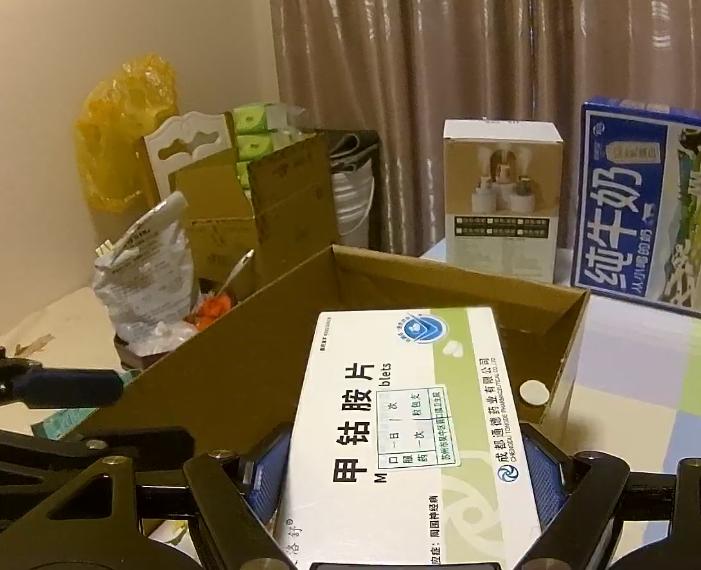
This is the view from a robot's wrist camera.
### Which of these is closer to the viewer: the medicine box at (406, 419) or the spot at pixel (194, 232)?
medicine box at (406, 419)

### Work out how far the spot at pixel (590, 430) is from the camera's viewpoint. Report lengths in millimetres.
333

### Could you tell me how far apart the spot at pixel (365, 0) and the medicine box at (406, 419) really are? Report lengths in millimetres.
1647

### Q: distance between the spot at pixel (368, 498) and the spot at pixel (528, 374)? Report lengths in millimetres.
259

